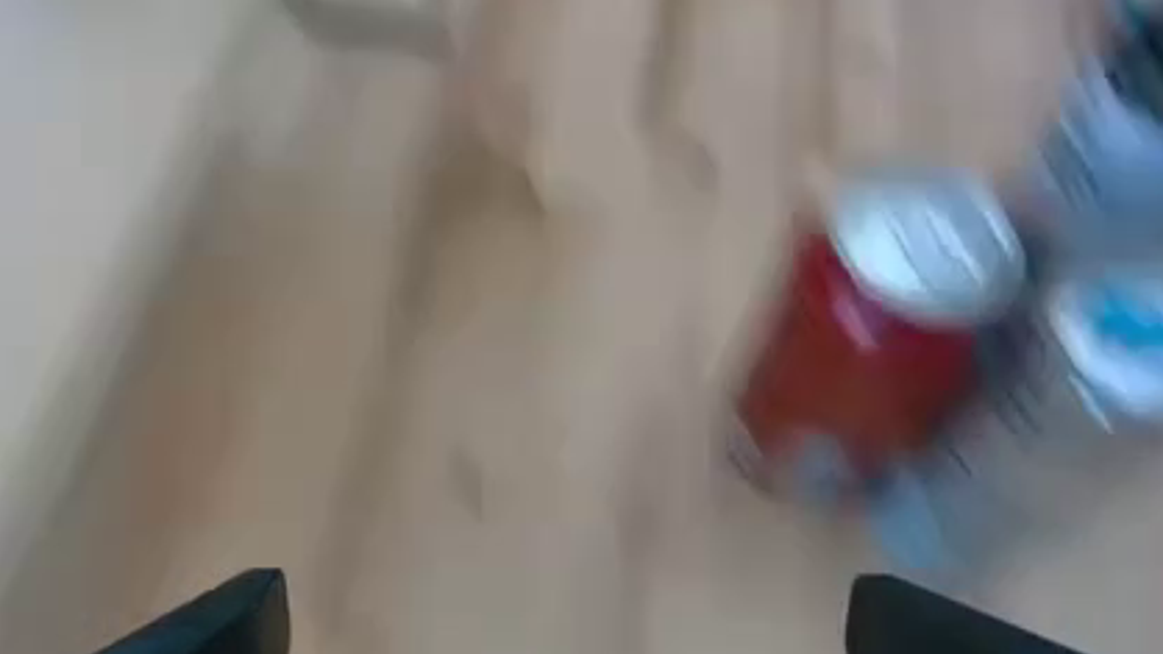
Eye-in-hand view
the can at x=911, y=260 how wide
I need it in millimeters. I'd estimate 65 mm.
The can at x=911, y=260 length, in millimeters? around 125 mm
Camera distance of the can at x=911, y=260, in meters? Maybe 0.251 m.
